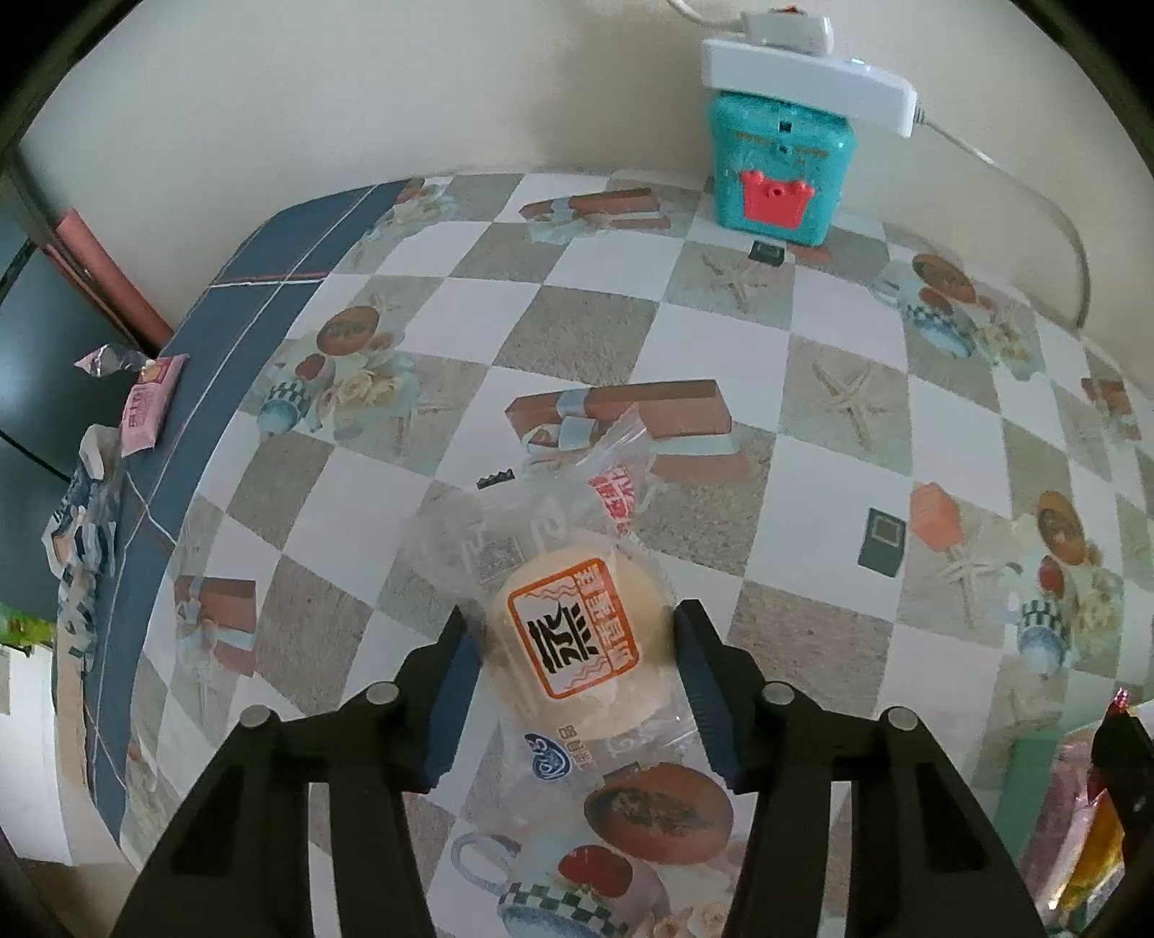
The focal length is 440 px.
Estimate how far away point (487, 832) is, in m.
0.127
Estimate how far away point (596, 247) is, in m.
0.232
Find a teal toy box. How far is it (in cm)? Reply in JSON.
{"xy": [783, 157], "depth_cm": 16.0}
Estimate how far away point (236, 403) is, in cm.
23.9
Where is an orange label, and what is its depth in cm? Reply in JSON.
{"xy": [570, 620], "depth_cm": 9.8}
